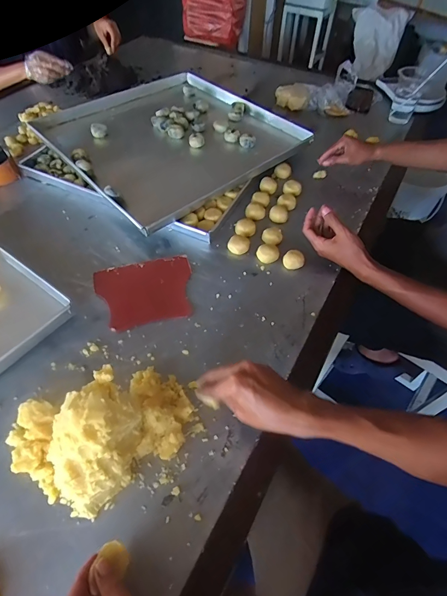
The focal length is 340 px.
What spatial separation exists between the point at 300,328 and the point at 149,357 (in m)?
0.251

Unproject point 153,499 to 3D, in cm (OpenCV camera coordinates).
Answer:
(-8.6, 24.6, 41.5)

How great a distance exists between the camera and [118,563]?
35.7 centimetres

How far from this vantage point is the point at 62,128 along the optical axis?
2.888ft

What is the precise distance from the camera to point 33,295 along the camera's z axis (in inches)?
23.21

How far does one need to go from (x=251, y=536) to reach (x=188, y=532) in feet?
0.673

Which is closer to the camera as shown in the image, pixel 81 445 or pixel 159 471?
pixel 81 445

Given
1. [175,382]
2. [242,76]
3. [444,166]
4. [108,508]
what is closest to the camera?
[108,508]

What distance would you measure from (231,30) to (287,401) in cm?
240.8

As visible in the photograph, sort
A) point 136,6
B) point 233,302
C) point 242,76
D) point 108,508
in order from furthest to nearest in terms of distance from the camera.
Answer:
point 136,6 → point 242,76 → point 233,302 → point 108,508

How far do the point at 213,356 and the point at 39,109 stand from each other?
909 millimetres

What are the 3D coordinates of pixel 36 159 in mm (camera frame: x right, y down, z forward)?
(-438, -324, 799)

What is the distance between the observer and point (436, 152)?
76.4 centimetres

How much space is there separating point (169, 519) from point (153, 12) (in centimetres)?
237.1

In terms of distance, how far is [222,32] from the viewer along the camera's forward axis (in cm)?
203.0

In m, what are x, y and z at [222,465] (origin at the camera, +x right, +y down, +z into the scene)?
(-0.002, 0.216, 0.439)

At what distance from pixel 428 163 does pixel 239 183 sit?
1.480ft

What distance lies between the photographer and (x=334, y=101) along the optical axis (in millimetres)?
979

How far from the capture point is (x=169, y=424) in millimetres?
451

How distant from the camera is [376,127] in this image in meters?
1.060

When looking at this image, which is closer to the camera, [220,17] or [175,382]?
[175,382]

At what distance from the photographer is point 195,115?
90.1cm

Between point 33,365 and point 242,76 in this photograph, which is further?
point 242,76
